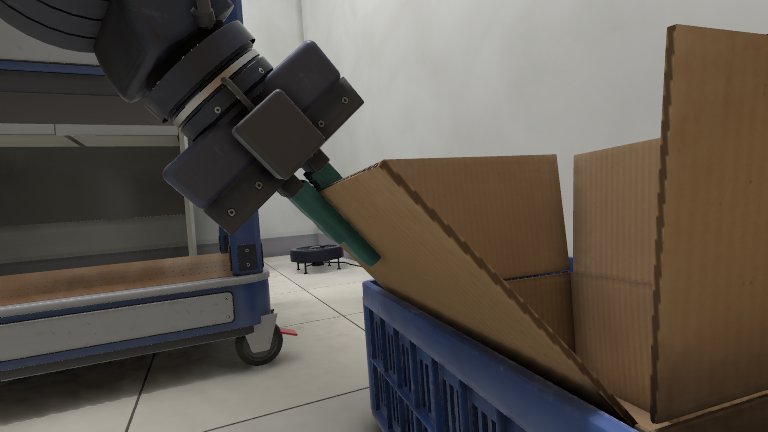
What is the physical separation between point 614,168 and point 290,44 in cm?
250.8

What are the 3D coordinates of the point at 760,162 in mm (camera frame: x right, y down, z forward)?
(153, -22, 164)

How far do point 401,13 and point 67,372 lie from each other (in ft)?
4.44

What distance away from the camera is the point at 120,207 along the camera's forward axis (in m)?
2.15

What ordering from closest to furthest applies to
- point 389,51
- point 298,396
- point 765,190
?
point 765,190 < point 298,396 < point 389,51

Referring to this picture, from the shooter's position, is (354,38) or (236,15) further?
(354,38)

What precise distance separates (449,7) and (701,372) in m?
1.18

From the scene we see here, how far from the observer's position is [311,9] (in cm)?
240.3

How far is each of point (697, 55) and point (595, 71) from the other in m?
0.69

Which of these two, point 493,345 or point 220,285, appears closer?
point 493,345

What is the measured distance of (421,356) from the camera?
1.090 feet

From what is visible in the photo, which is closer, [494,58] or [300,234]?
[494,58]

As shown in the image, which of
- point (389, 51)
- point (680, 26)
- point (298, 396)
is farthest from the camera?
point (389, 51)

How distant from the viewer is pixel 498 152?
100.5cm

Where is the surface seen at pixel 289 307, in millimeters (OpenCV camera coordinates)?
(-261, 252, 1111)

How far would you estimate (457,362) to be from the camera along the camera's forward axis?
25.6cm

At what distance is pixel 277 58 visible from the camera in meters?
2.54

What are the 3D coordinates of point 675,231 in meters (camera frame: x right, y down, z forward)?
(0.111, 0.006, 0.153)

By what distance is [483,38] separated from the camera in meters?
1.02

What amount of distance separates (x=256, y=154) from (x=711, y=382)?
22.8cm

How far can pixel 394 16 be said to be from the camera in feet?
4.76

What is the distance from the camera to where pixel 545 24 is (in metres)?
0.84

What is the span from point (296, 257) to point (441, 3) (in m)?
1.10
